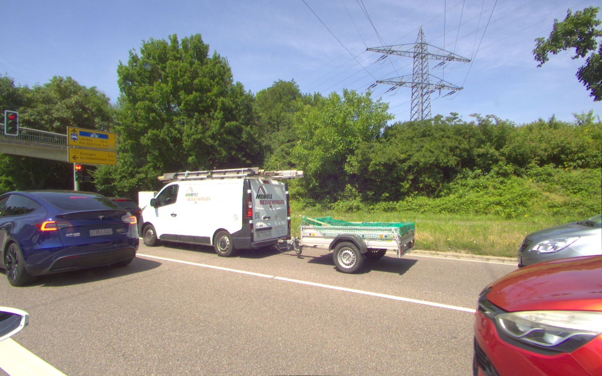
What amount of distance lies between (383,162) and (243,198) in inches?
456

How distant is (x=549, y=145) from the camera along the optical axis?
685 inches

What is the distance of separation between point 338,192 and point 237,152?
34.2 feet

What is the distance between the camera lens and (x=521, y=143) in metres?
17.0

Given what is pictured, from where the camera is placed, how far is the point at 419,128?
19.0m

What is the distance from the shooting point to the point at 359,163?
17.6 meters

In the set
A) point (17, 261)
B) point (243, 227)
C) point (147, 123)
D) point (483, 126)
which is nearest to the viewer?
point (17, 261)

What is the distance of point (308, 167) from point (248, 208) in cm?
1279

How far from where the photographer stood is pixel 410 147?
17.9m

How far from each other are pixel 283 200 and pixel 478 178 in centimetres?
1451

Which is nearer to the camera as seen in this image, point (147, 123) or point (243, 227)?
point (243, 227)

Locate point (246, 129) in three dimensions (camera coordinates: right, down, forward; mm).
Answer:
(-4368, -4910, 24443)

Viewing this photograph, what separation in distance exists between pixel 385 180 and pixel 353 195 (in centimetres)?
230

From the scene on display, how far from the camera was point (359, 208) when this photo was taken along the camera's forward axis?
1870cm

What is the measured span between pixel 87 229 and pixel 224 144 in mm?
21185

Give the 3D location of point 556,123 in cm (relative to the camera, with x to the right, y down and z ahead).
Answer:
(1592, -422, 1921)

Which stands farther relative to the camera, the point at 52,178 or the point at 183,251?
the point at 52,178

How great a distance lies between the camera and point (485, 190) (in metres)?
16.6

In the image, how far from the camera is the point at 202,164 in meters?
23.8

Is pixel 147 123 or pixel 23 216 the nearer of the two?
pixel 23 216

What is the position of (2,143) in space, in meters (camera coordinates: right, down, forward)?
(-26.20, -4.22, 27.00)

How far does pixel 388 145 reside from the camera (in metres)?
19.7

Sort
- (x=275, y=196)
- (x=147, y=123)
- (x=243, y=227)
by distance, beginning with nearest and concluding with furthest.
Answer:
(x=243, y=227) < (x=275, y=196) < (x=147, y=123)
